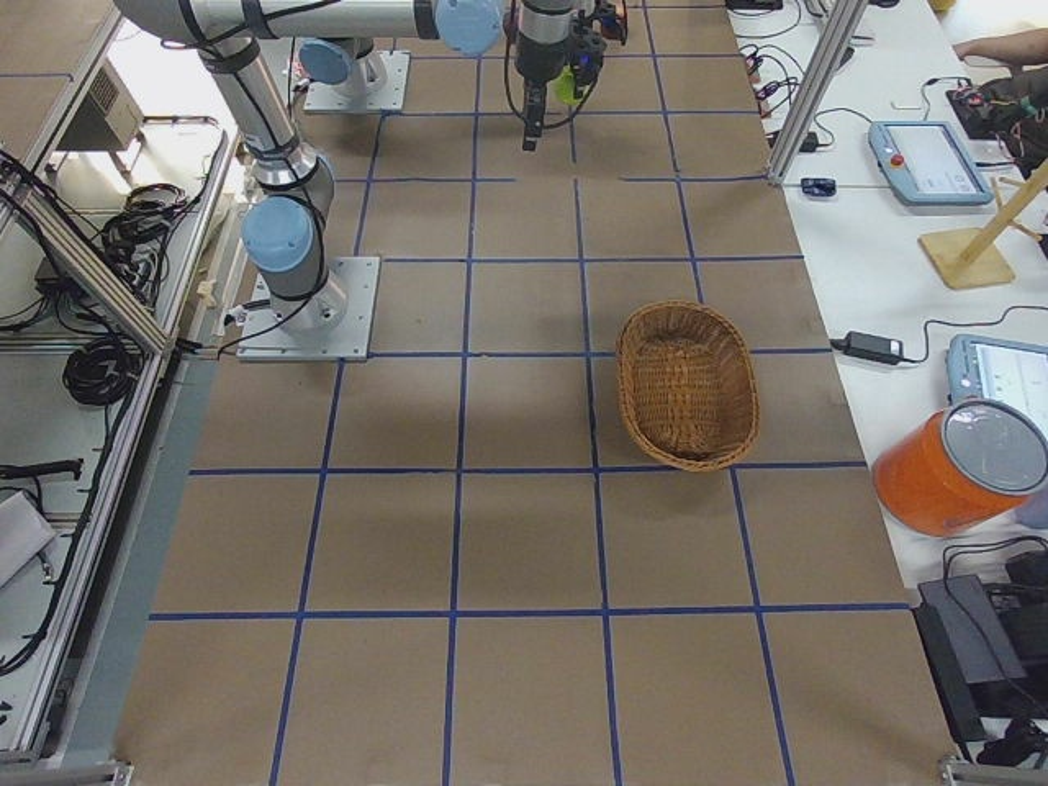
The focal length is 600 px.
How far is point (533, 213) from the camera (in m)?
1.373
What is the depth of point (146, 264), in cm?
212.8
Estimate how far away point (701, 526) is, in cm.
101.3
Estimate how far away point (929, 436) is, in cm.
97.0
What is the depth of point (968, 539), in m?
1.072
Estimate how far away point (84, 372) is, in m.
1.911
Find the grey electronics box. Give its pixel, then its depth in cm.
(110, 118), 220.3 cm
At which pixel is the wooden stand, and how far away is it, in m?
(976, 256), 1.363 m
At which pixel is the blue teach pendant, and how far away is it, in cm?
(922, 164), 151.9 cm
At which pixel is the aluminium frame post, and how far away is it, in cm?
(837, 35), 110.1 cm
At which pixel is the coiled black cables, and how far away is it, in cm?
(99, 372), 199.2 cm
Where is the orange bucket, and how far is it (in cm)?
(968, 464), 92.1 cm
